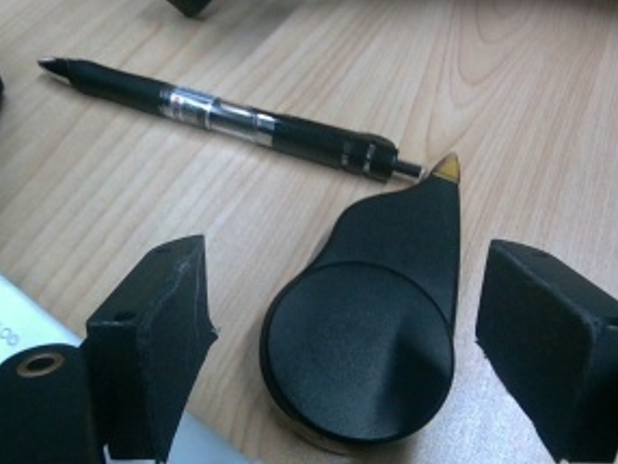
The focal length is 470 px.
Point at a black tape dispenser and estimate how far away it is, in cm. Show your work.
Location: (357, 352)
Edges: (278, 296), (455, 306)
Size in pixels = √((455 - 278)² + (306 - 296)²) = 177 px
True size ≈ 4.7 cm
Depth = focal length · true size / size in pixels = 470 · 4.7 / 177 = 12.5 cm
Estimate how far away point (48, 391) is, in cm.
6.0
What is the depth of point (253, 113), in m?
0.164
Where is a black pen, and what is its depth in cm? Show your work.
Location: (357, 154)
Edges: (39, 63), (422, 170)
Size in pixels = √((422 - 39)² + (170 - 63)²) = 398 px
True size ≈ 14.6 cm
Depth = focal length · true size / size in pixels = 470 · 14.6 / 398 = 17.2 cm
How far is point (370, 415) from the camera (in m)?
0.110
